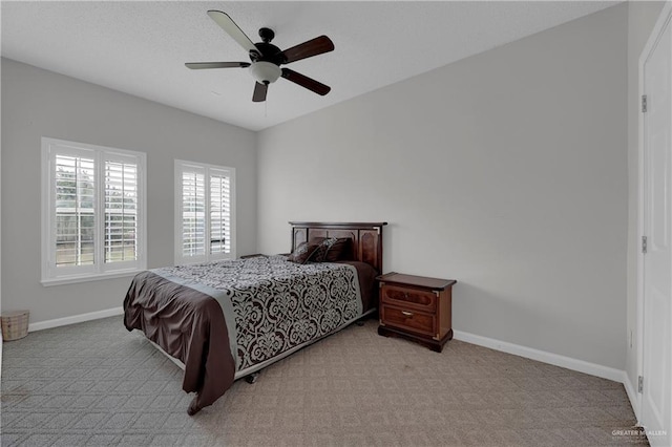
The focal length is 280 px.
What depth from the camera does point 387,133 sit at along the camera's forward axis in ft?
11.5

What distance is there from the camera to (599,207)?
2242 mm

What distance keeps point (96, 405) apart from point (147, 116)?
3631 mm

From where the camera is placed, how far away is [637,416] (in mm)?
1722

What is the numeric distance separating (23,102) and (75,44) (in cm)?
105

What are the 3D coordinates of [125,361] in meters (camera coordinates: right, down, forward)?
(-1.88, 1.23, 2.51)

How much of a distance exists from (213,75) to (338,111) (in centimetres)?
166

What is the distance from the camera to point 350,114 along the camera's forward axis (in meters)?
3.91

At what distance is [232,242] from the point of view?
509 centimetres

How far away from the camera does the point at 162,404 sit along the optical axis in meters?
1.93

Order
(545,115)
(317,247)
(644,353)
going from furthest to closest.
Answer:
(317,247)
(545,115)
(644,353)

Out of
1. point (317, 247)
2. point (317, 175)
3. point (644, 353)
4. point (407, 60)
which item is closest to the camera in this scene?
point (644, 353)

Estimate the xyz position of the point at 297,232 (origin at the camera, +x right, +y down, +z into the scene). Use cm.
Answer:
(-62, 14, 456)

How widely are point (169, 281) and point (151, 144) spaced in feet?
8.33

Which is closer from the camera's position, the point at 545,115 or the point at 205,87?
the point at 545,115

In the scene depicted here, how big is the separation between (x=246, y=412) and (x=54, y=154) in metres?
3.68

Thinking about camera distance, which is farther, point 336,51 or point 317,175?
point 317,175

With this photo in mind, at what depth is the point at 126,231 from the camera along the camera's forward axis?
3.84 m

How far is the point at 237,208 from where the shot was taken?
516cm

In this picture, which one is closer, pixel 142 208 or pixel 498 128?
pixel 498 128

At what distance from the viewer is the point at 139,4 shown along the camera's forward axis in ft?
7.24

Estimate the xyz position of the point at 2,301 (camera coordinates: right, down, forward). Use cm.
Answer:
(-354, 83, 298)

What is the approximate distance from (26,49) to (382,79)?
3703 millimetres
